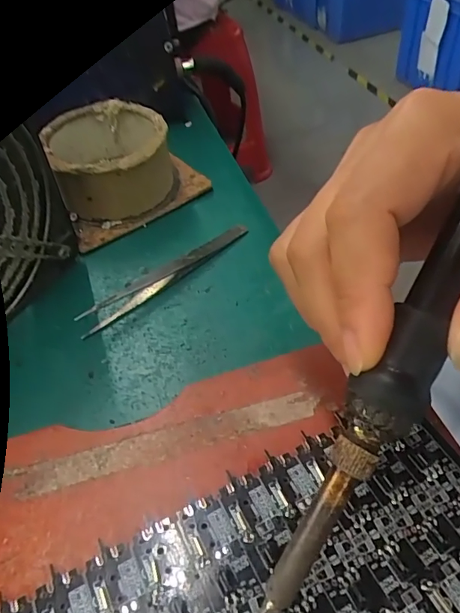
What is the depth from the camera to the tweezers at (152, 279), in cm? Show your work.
Opposite edges: (82, 335), (246, 232)
True span parallel to the image plane ≈ 11.9 cm
Span in the image = √((246 - 82)² + (335 - 232)²) = 194 px
Focal length ≈ 460 px
Depth = focal length · true span / span in the image = 460 · 11.9 / 194 = 28.2 cm
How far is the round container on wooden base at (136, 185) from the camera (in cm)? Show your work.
Opposite edges: (78, 246), (211, 183)
True span parallel to the image plane ≈ 10.6 cm
Span in the image = √((211 - 78)² + (246 - 183)²) = 147 px
Depth = focal length · true span / span in the image = 460 · 10.6 / 147 = 33.2 cm
